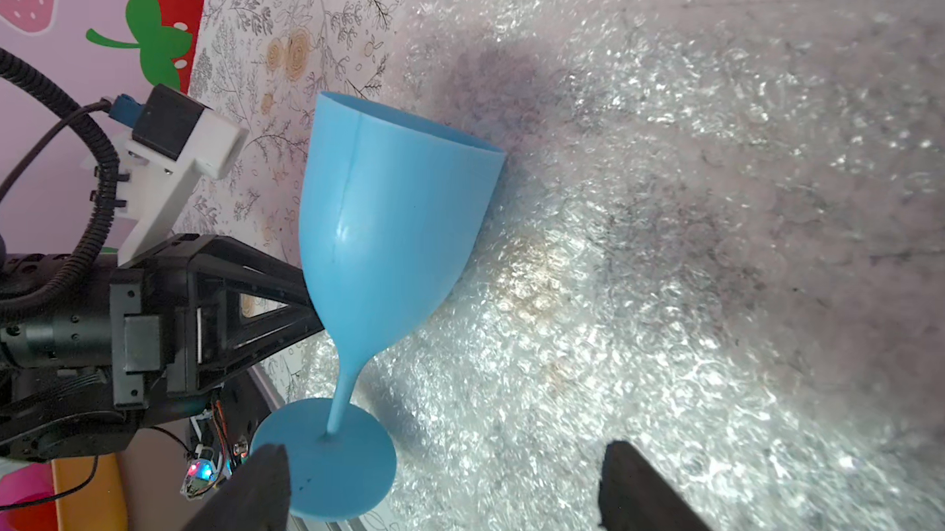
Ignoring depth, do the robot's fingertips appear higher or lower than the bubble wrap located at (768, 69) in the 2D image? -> lower
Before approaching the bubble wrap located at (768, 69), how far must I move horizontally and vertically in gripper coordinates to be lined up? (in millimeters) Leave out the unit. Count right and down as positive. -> [105, -64]
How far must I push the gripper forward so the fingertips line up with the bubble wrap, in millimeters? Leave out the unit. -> 88
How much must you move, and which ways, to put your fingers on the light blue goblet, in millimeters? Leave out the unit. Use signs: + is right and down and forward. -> [-15, -31, 84]
